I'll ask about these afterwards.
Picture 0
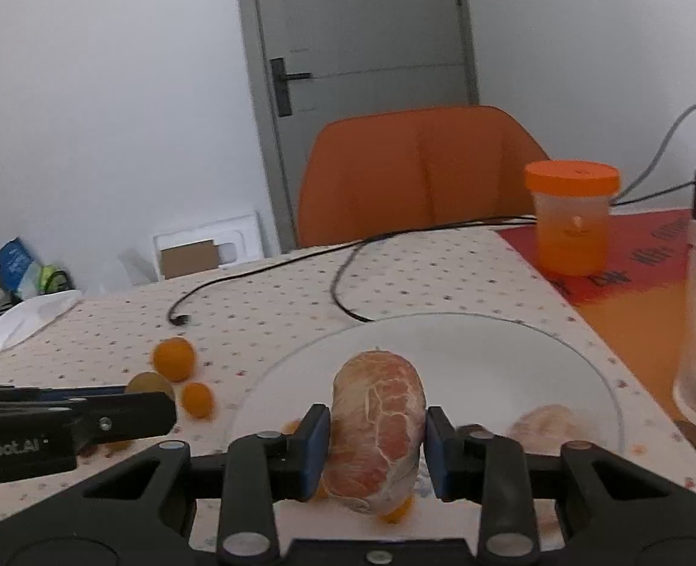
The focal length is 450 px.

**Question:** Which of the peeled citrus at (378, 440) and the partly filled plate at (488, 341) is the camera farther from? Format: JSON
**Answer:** {"value": "partly filled plate"}

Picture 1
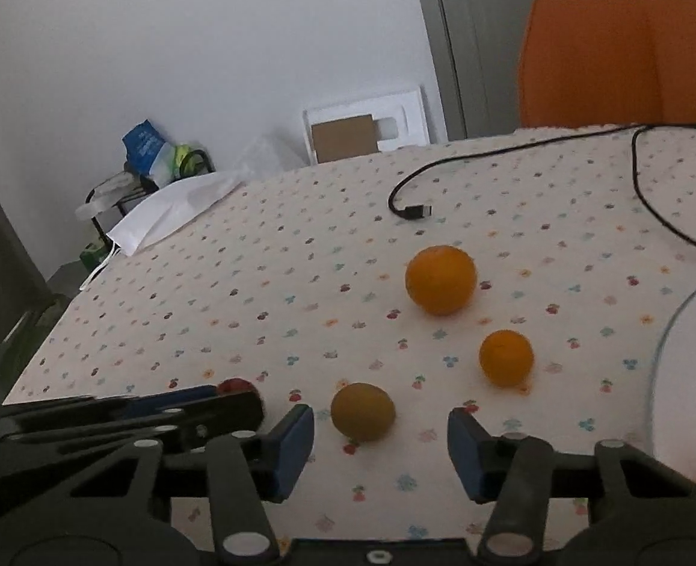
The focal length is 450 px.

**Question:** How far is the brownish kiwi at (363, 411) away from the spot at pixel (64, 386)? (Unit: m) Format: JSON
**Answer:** {"value_m": 0.25}

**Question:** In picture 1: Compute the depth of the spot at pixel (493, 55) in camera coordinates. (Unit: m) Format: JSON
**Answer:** {"value_m": 1.38}

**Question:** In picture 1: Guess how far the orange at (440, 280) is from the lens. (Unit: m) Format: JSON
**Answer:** {"value_m": 0.23}

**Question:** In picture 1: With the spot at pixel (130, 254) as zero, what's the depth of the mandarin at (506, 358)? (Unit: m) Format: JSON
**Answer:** {"value_m": -0.25}

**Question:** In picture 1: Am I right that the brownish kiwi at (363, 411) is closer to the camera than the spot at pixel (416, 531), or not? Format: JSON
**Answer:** {"value": false}

